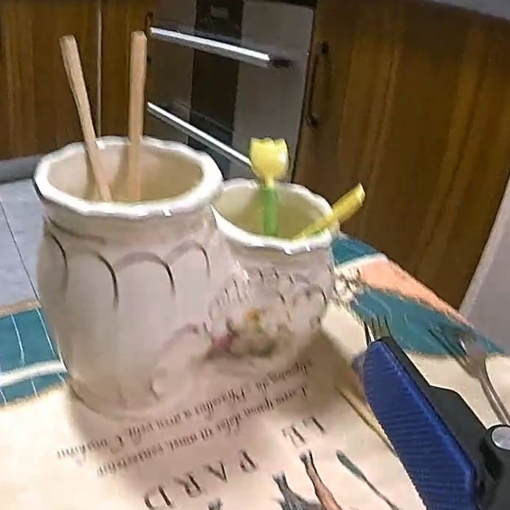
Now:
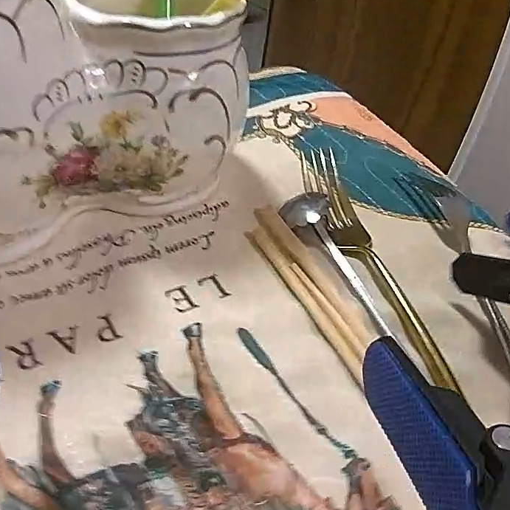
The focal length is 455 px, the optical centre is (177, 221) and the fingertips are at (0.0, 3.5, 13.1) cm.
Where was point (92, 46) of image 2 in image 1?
[240, 259]
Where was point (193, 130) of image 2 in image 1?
[304, 316]
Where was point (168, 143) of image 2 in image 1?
[287, 327]
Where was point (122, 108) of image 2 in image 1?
[260, 304]
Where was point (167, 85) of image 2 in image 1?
[292, 287]
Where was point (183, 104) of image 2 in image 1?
[301, 300]
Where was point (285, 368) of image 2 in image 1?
[371, 476]
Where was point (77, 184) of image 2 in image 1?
[217, 357]
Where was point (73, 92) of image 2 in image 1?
[231, 296]
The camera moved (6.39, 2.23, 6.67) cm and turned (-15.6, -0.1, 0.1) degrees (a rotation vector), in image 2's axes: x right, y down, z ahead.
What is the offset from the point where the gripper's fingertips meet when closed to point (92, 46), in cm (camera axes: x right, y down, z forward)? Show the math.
Match in image 1: (240, 259)
Lens distortion: noticeable, but triangulation still works here
Without the rotation = (240, 259) rotated by (15.6, 0.1, -0.1) degrees = (242, 134)
Shift in x = 242 - 92 = 150 px
Pixels from centre = 242 - 177 = 65 px
Depth = (focal length * move right - pixels from centre * move ahead) / shift = (455 * 6.39 - 65 * 6.67) / 150 = (2907.45 - 433.55) / 150 = 2473.9 / 150 = 16.5 cm
Right of the camera ≈ -3.3 cm
Down from the camera ≈ -6.8 cm
Offset = (right, down, depth) - fingertips = (-3.3, -6.8, 16.5) - (0.0, 3.5, 13.1) = (-3.3, -10.3, 3.4) cm
If I closed now, would that point be between the fingertips? no
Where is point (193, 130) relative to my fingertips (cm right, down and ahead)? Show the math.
Match in image 1: (304, 316)
Lens distortion: small
Without the rotation = (304, 316) rotated by (15.6, 0.1, -0.1) degrees = (303, 191)
Shift in x = 303 - 193 = 110 px
Pixels from centre = 303 - 177 = 126 px
Depth = (focal length * move right - pixels from centre * move ahead) / shift = (455 * 6.39 - 126 * 6.67) / 110 = (2907.45 - 840.42) / 110 = 2067.03 / 110 = 18.8 cm
Right of the camera = (x - centre x) * depth / focal length = (193 - 177) * 18.8 / 455 = 0.7 cm
Down from the camera = (y - centre y) * depth / focal length = (130 - 221) * 18.8 / 455 = -3.8 cm
Offset = (right, down, depth) - fingertips = (0.7, -3.8, 18.8) - (0.0, 3.5, 13.1) = (0.7, -7.3, 5.7) cm
If I closed now, would that point be between the fingertips? no
